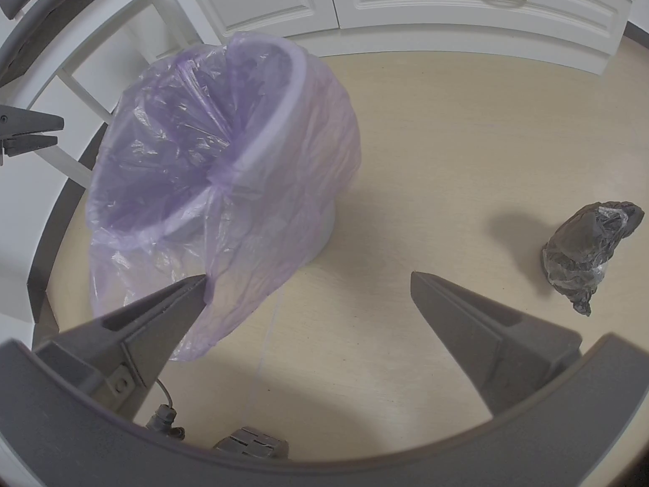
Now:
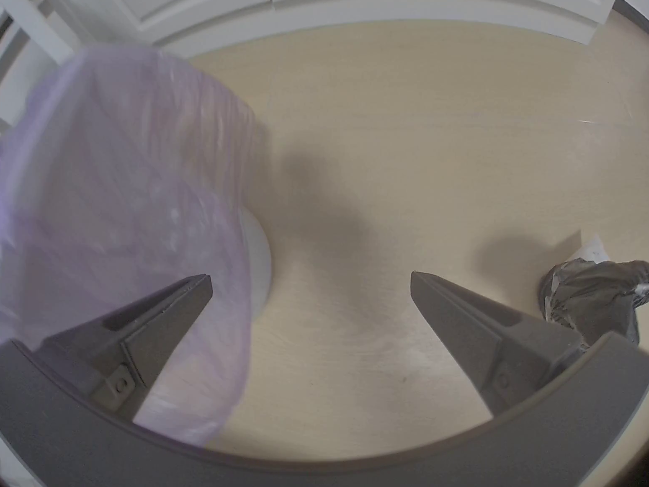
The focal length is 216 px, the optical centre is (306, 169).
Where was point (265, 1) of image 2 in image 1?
[334, 28]
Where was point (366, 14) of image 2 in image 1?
[412, 45]
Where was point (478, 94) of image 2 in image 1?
[495, 112]
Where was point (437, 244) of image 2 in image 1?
[457, 211]
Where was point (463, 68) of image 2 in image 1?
[485, 92]
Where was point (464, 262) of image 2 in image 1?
[477, 226]
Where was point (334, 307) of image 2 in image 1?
[377, 250]
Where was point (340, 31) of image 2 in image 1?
[391, 58]
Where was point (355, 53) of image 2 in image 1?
[402, 76]
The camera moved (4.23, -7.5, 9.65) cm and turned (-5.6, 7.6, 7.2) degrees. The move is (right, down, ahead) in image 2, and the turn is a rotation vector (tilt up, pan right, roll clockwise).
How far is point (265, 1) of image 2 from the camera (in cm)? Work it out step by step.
Same point in image 1: (334, 28)
Lens distortion: too large to triangulate
Estimated depth ≈ 36.8 cm
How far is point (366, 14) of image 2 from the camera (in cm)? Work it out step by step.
Same point in image 1: (412, 45)
Lens distortion: too large to triangulate
Estimated depth ≈ 37.9 cm
